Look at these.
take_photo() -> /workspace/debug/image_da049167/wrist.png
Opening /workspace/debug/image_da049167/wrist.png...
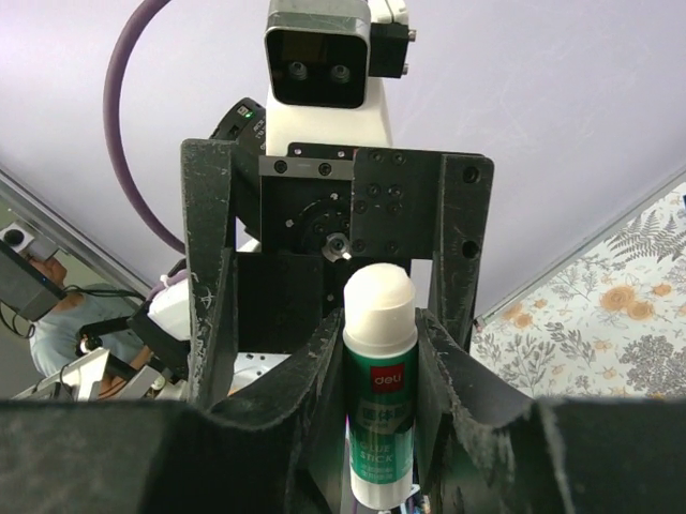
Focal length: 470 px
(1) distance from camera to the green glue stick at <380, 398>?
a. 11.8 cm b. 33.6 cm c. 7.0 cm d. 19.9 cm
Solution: a
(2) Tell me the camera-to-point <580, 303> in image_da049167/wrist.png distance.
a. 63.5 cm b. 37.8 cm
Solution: a
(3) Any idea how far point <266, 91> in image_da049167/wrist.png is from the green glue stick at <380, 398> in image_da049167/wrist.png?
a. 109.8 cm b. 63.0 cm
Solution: b
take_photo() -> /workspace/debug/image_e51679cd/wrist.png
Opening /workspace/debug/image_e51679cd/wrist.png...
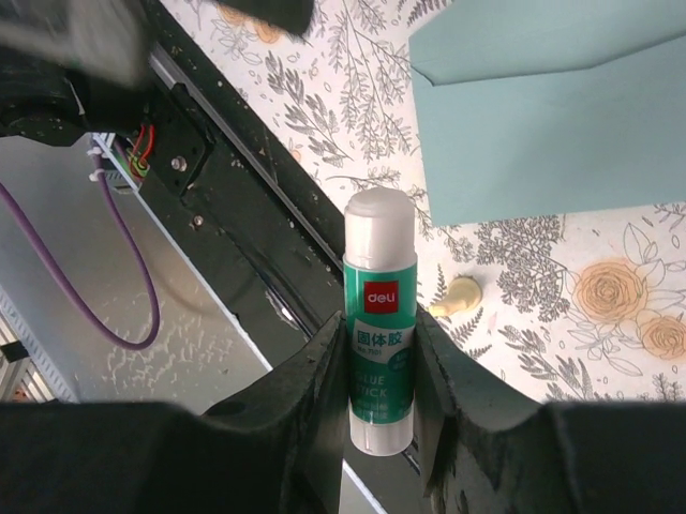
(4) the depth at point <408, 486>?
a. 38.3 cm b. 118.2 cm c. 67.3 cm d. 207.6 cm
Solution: a
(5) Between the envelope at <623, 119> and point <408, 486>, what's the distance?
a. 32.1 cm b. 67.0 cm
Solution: a
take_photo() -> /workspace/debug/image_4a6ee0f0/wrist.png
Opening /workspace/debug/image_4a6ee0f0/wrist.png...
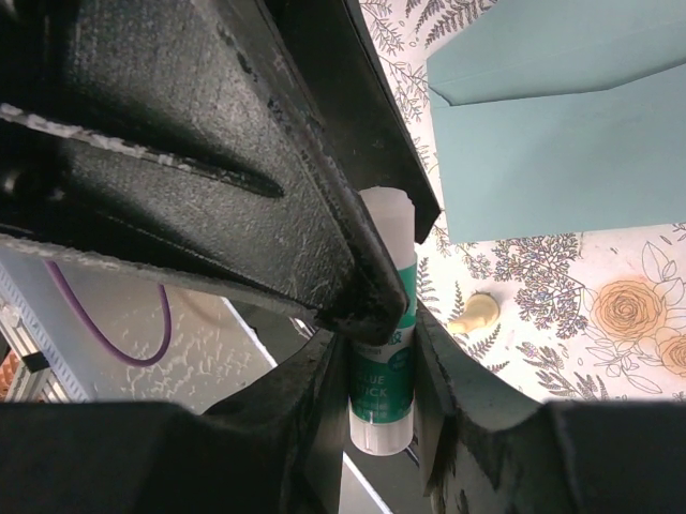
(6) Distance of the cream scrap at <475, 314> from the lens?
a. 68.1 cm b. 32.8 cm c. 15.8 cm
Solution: b
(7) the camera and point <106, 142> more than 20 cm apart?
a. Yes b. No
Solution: b
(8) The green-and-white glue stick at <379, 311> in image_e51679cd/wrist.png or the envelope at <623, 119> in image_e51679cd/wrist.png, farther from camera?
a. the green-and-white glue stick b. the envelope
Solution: b
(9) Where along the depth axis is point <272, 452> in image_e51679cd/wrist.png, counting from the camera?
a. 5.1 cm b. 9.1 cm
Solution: a
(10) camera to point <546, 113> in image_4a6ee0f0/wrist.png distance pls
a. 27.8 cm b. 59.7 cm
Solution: a
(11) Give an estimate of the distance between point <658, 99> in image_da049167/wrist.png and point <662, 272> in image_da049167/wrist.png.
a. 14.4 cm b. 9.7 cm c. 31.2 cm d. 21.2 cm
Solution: c
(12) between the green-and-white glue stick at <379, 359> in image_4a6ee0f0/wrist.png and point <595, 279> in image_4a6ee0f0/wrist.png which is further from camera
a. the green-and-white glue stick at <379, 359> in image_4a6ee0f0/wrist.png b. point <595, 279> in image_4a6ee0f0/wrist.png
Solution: b
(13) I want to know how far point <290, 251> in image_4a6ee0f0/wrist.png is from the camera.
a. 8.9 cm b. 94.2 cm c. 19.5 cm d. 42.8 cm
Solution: a
